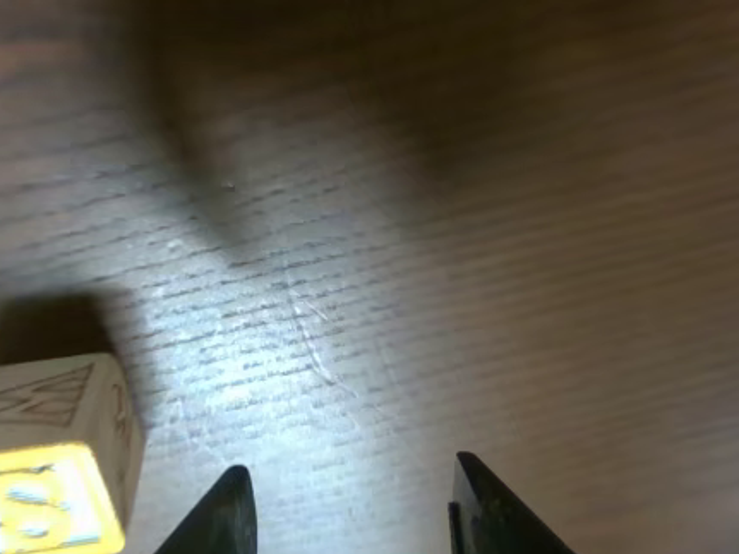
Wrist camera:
end effector tip to the block at x=26, y=486 distance (centimeters) = 6
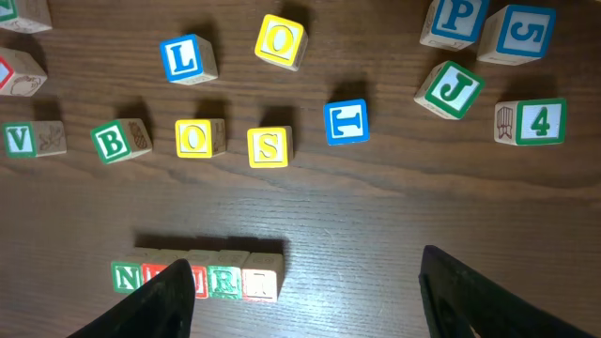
end effector tip to the wooden cube at x=264, y=266 distance (centimeters) = 17
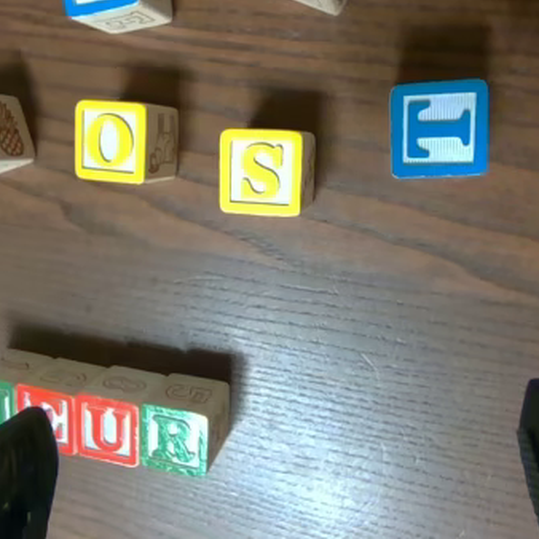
end effector tip to the wooden cube at x=185, y=412 distance (centimeters) = 13
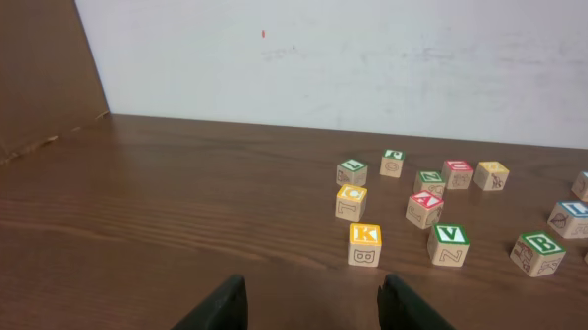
end effector tip to the wooden cube at x=364, y=247 distance (centimeters) = 22
